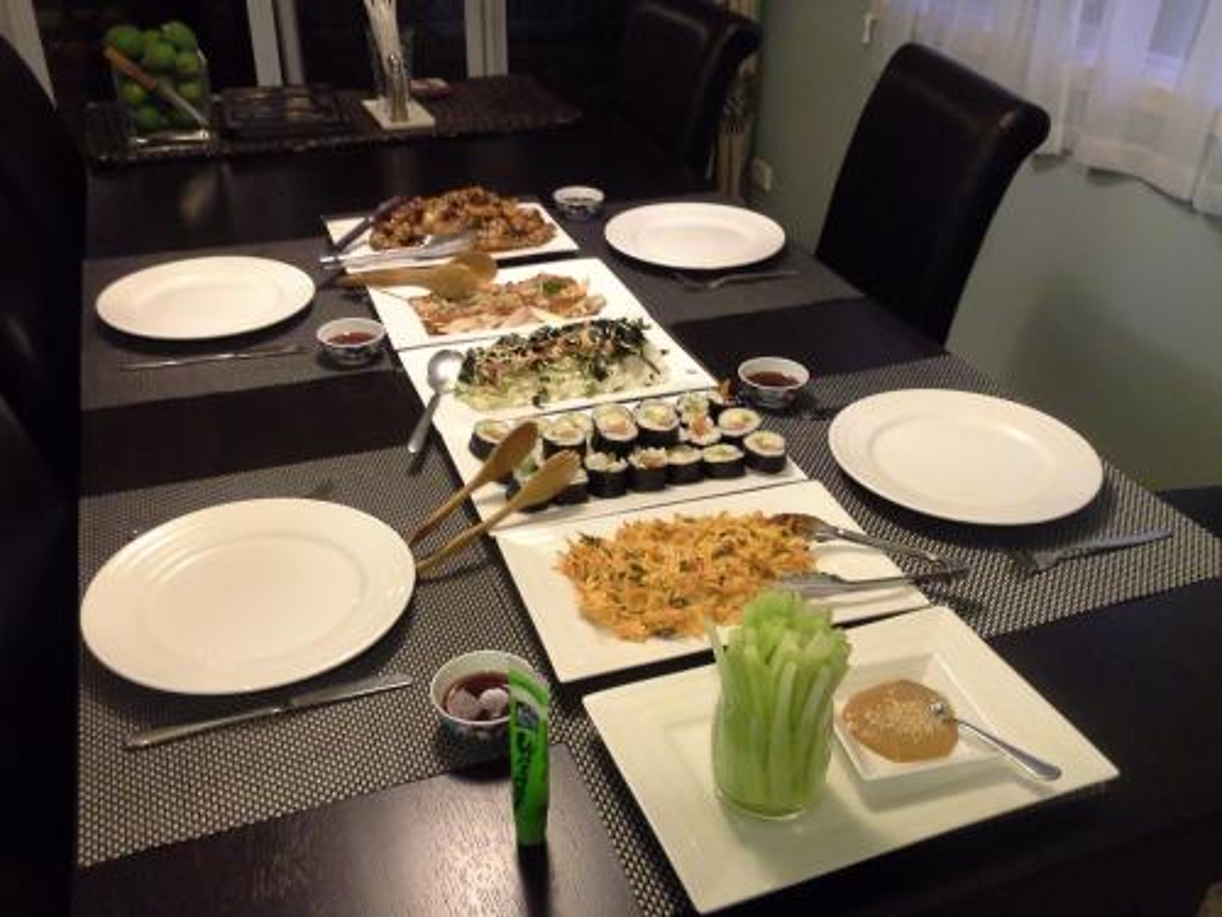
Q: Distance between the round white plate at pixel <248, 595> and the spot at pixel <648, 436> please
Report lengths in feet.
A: Close to 1.3 feet.
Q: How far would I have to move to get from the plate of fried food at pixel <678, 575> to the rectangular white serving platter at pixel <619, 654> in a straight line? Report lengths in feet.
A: Best guess: 0.3 feet.
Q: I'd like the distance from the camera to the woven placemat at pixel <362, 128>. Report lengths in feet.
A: Around 8.4 feet.
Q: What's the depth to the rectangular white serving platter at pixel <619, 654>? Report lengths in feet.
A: I'd estimate 4.2 feet.
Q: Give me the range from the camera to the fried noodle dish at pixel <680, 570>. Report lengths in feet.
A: About 4.5 feet from the camera.
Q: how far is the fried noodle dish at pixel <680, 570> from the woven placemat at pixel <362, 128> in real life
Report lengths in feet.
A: That's roughly 4.6 feet.
